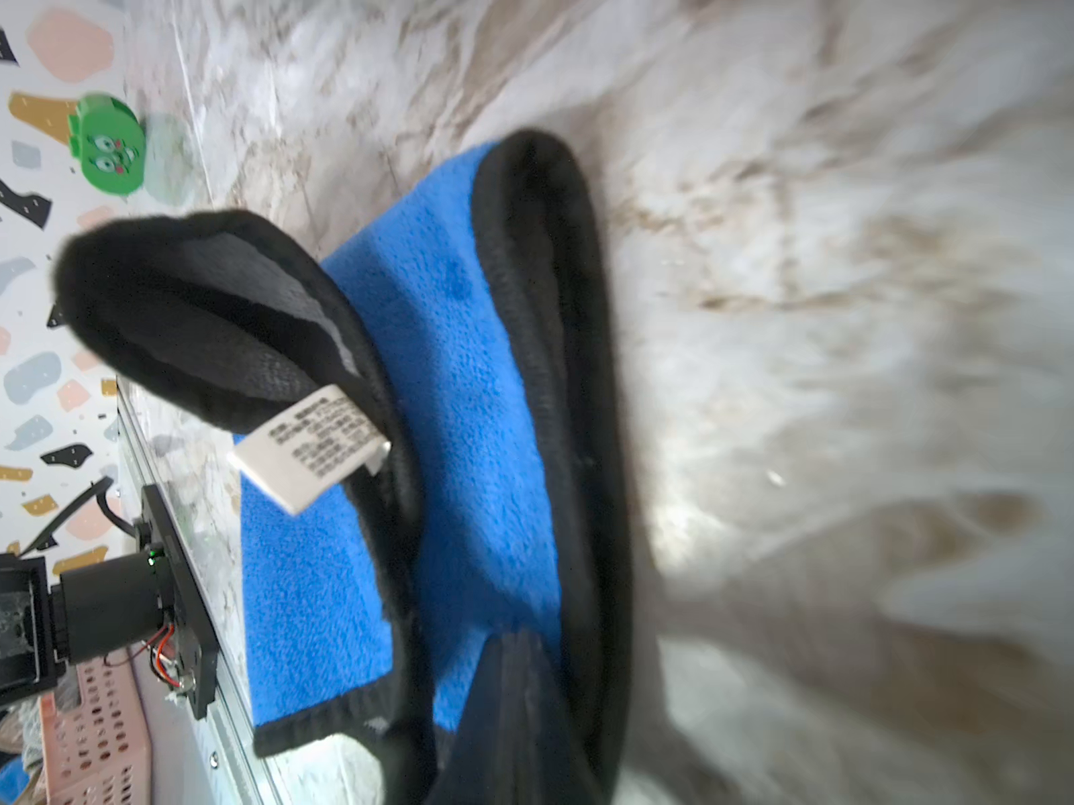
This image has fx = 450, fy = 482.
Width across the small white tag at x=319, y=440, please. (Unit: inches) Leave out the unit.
0.9
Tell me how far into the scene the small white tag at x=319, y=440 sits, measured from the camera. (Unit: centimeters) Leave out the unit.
8.7
